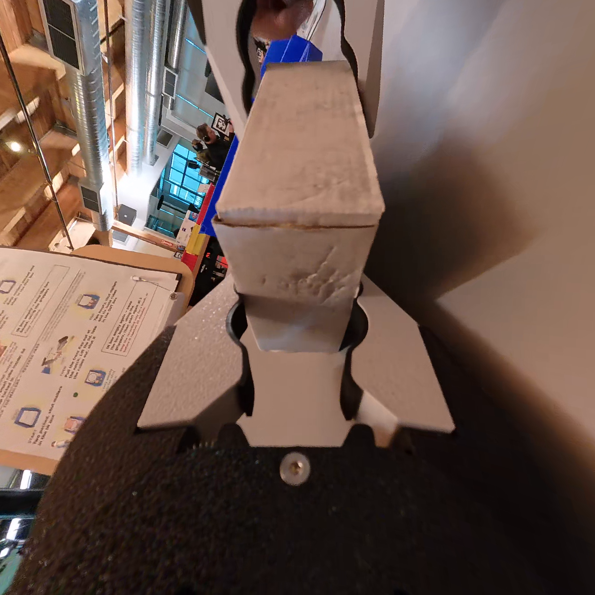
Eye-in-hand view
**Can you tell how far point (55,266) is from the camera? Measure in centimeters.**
43.5 centimeters

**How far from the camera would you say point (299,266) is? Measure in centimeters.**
9.1 centimeters

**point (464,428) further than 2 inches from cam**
yes

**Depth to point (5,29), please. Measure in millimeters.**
2821 millimeters

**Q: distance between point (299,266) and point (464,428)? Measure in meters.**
0.066 meters

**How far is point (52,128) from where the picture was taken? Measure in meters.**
4.066 meters

